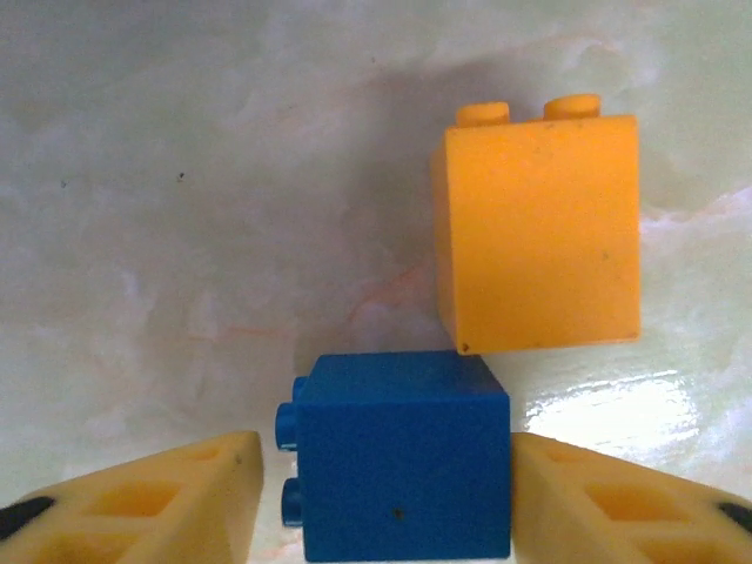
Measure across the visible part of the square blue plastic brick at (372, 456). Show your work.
Real size ≈ 3.8 cm
Endpoints: (298, 458), (509, 453)
Size in pixels = √((509 - 298)² + (458 - 453)²) = 211 px
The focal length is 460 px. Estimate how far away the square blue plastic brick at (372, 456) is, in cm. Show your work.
Distance from the camera = focal length · real size / size in pixels = 460 · 3.8 / 211 = 8.3 cm
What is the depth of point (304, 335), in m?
0.113
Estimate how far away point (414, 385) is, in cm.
8.9
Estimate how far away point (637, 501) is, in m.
0.069
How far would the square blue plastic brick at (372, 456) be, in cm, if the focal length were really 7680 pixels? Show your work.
Distance from the camera = focal length · real size / size in pixels = 7680 · 3.8 / 211 = 138.3 cm
